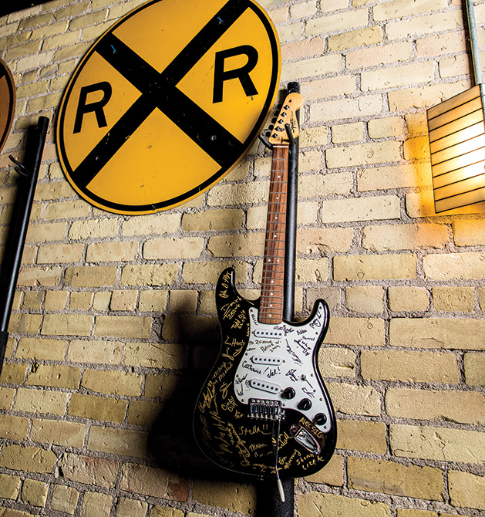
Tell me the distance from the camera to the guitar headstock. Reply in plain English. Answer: That's 50.4 inches.
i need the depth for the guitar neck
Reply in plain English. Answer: I'd say 46.7 inches.
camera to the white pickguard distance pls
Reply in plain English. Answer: It's about 41.5 inches away.
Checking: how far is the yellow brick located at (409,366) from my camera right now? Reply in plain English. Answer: Looks like 45.7 inches.
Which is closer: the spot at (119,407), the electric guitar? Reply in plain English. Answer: The electric guitar, by the look of it.
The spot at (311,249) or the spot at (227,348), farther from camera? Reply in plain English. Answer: The spot at (311,249) is more distant.
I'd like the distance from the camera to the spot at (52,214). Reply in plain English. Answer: Looks like 64.8 inches.
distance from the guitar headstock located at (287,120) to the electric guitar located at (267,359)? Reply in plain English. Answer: Close to 25.1 inches.
